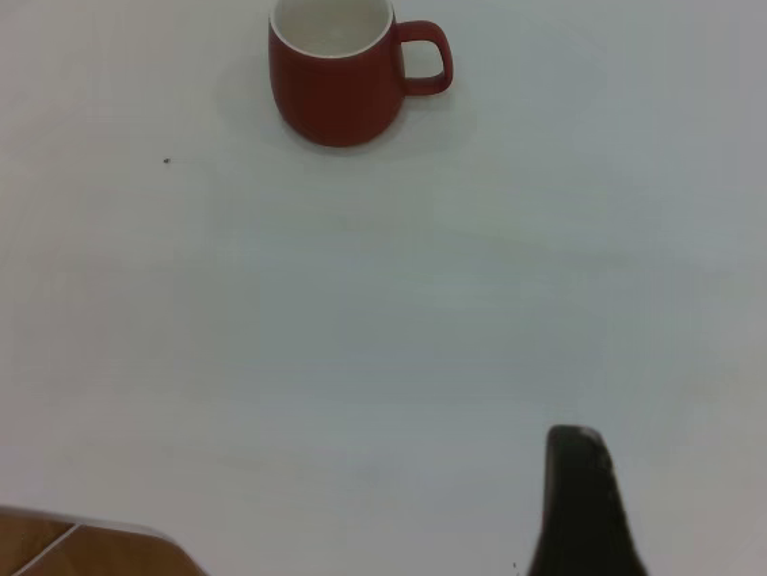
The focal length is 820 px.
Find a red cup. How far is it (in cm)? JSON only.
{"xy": [335, 65], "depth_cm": 49.8}
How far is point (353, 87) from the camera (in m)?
0.520
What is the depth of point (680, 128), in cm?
57.2
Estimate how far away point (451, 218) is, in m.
0.538
